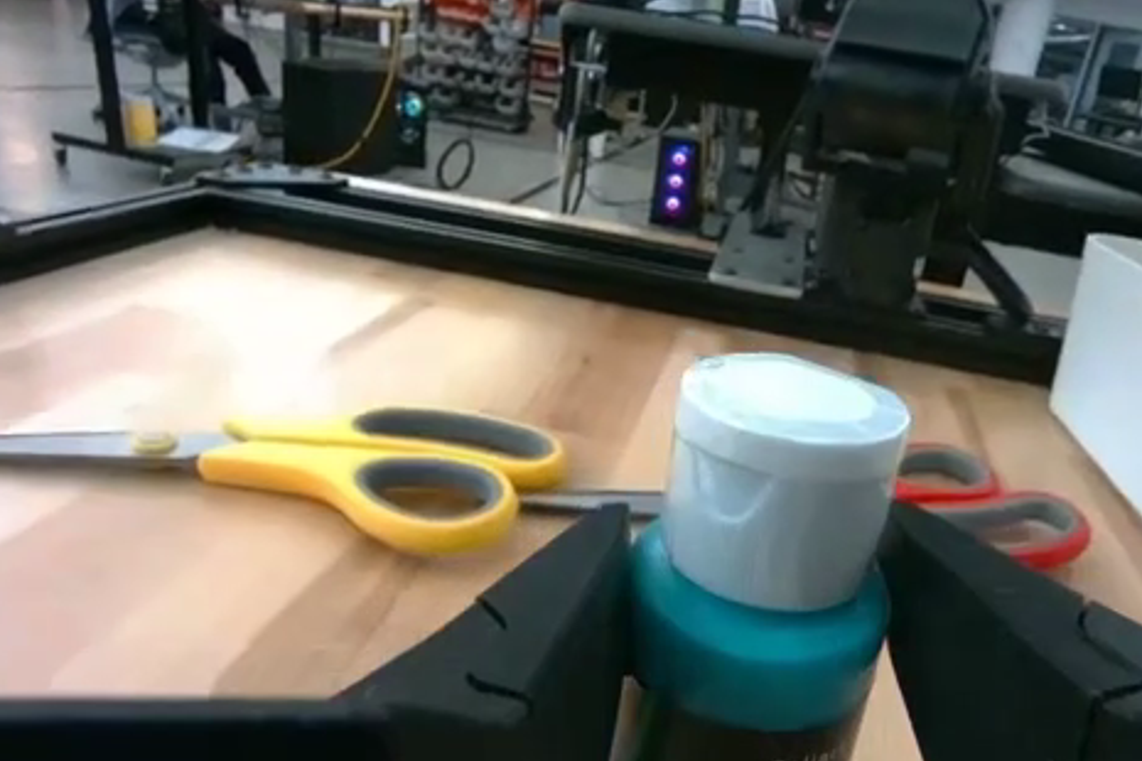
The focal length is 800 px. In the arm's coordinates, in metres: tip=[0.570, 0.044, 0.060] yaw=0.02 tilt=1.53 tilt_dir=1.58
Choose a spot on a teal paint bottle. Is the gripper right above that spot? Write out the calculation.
Teal paint bottle: at (760, 656)
Going straight down, the gripper lands at: (761, 531)
Gap right in the picture ≈ -0.003 m
Gap up in the picture ≈ -0.026 m
Picture right, in the arm's axes = (cos(yaw), sin(yaw)) = (cos(0.02), sin(0.02)) = (1.000, 0.020)
Picture up, in the arm's axes = (-sin(yaw), cos(yaw)) = (-0.020, 1.000)
Move = gap right × picture right + gap up × picture up = -0.003 × (1.000, 0.020) + (-0.026) × (-0.020, 1.000) = (-0.002, -0.026) m
Goal = tip + move = (0.570, 0.044) + (-0.002, -0.026) = (0.568, 0.018) m
Length of the move = √((-0.002)² + (-0.026)²) = 0.026 m
Lined up (within 0.02 m)? 0.026 ≥ 0.02, so no
